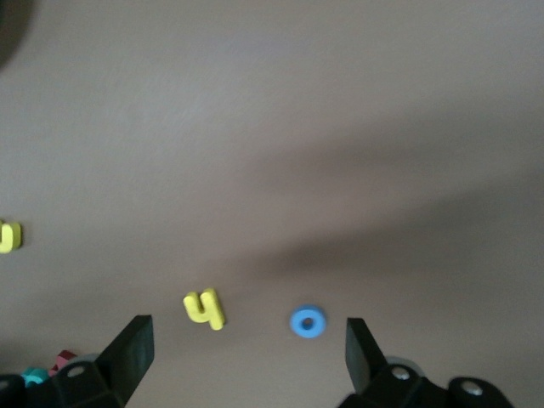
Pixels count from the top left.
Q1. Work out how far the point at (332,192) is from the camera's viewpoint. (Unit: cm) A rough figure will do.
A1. Approx. 24 cm.

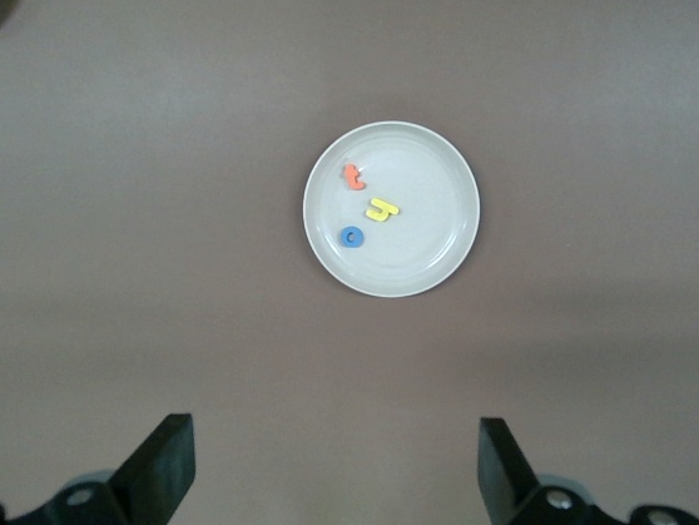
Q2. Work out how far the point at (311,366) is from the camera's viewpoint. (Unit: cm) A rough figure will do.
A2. Approx. 61 cm.

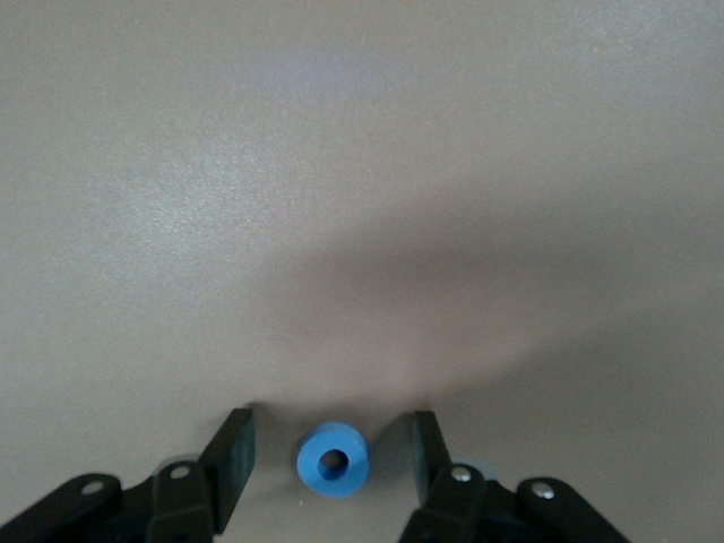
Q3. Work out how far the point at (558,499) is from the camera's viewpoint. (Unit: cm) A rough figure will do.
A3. Approx. 10 cm.

